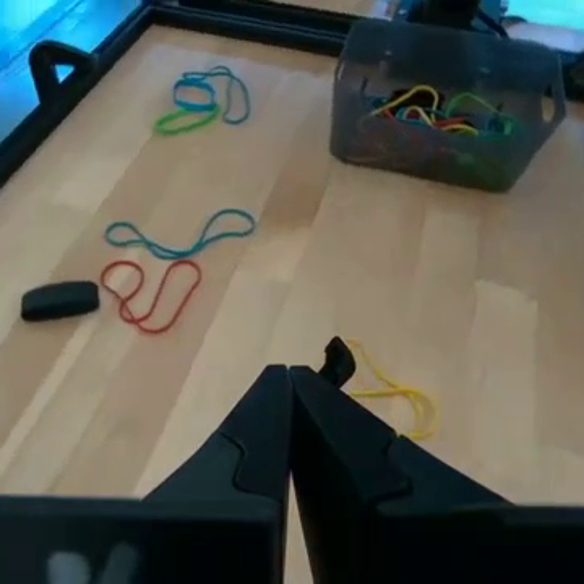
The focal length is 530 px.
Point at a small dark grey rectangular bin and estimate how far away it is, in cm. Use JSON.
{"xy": [403, 55], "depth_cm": 54.4}
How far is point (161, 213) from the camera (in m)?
0.47
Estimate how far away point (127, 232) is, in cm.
45.6
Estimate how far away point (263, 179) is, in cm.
49.9
